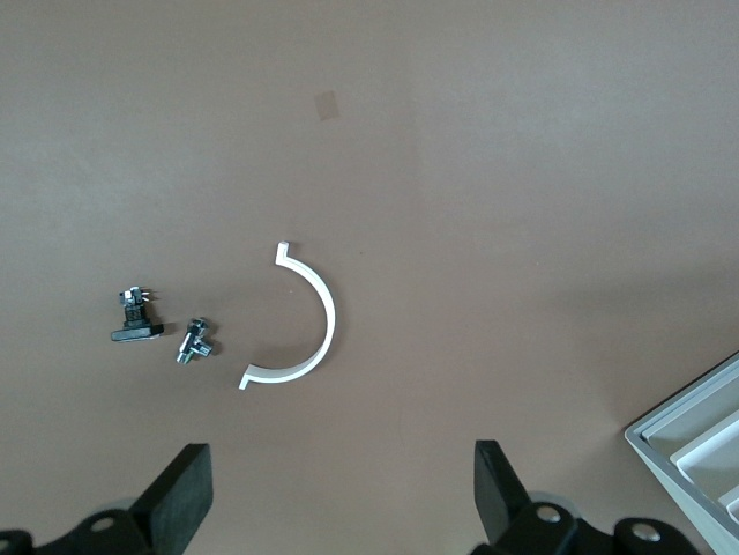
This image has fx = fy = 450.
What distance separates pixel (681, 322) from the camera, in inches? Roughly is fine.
22 inches.
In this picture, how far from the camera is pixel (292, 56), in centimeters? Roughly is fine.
51 centimeters or so.
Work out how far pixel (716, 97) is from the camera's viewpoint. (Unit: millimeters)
That's 512 millimeters.
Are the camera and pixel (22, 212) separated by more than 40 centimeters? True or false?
True
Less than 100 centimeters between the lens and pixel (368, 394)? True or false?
True
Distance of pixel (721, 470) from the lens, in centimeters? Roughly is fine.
I'd estimate 49 centimeters.
